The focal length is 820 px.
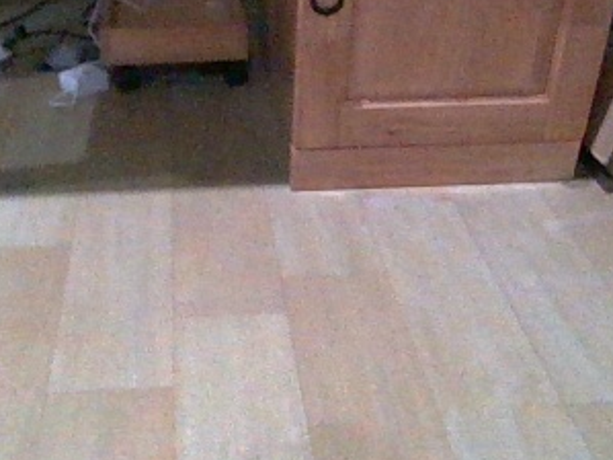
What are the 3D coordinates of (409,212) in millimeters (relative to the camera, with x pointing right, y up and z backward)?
(134, 24, -1093)

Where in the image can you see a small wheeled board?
(175, 23)

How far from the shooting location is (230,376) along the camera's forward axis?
2.770ft

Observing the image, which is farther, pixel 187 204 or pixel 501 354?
pixel 187 204

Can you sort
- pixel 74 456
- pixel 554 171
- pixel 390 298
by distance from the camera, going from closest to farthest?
pixel 74 456
pixel 390 298
pixel 554 171

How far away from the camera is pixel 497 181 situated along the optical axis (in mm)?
1165

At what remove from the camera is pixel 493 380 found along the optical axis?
85.4 centimetres

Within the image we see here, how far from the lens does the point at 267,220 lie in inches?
42.08

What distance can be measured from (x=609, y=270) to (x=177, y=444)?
0.56m

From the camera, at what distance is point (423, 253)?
1021mm

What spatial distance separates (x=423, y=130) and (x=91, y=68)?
0.63m

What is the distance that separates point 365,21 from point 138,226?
0.39 metres

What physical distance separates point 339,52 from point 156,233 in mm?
328

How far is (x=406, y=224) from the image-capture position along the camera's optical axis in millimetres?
1067

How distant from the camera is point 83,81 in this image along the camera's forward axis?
1385 millimetres

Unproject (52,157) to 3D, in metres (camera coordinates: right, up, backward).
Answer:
(-0.379, 0.109, -1.191)

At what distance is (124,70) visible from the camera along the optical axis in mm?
1416
